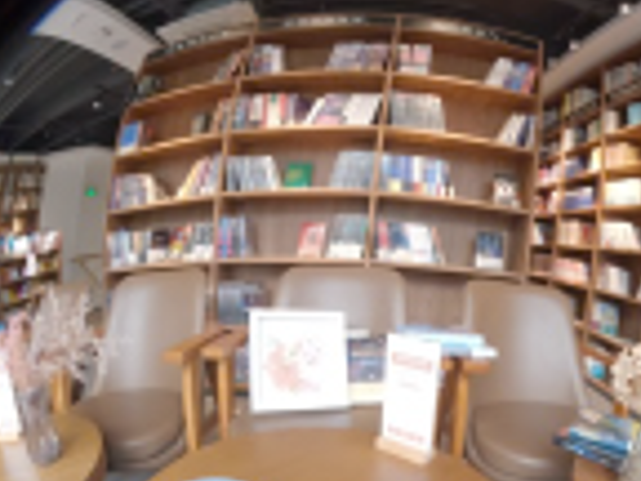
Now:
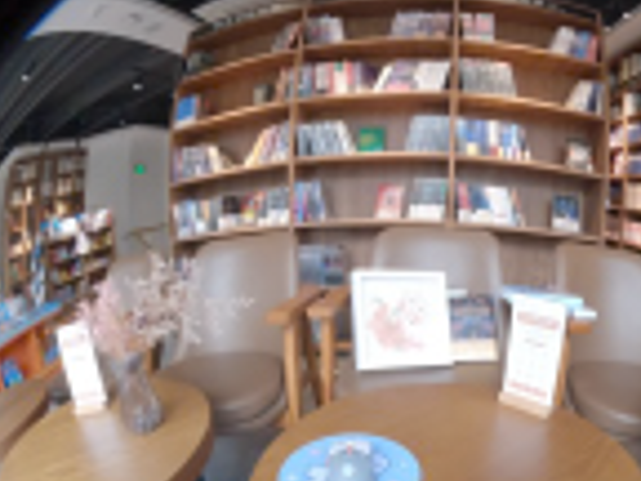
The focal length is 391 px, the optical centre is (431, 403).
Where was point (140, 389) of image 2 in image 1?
[42, 422]
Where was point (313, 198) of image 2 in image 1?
[237, 234]
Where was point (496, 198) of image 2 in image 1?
[415, 235]
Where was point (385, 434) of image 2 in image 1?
[248, 479]
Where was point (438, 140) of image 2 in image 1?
[362, 176]
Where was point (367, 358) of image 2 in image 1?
[261, 400]
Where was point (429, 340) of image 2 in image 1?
[325, 382]
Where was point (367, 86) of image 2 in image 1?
[298, 120]
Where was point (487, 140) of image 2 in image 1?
[411, 176]
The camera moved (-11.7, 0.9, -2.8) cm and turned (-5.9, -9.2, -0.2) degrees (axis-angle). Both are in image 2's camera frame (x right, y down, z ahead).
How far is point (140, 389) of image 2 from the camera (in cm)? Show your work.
Match in image 1: (42, 422)
Lens distortion: too large to triangulate
Depth ≈ 55.6 cm
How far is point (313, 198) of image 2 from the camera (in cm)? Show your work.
Match in image 1: (237, 234)
Lens distortion: too large to triangulate
Depth ≈ 186.8 cm
